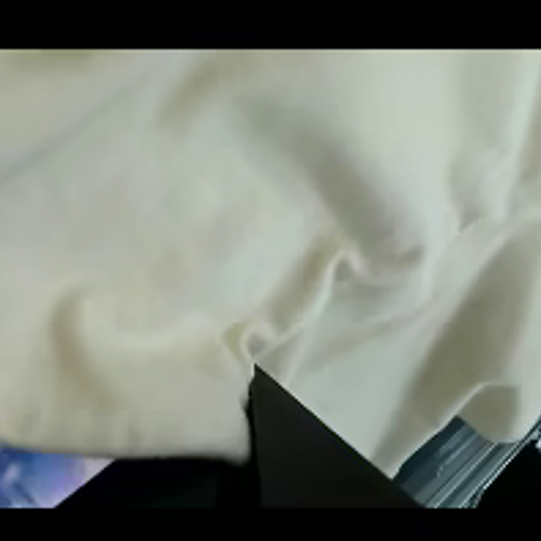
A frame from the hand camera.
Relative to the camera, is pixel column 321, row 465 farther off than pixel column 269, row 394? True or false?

false

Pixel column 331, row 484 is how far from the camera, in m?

0.117

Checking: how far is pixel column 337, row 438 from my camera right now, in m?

0.134

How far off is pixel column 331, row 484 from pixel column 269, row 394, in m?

0.037

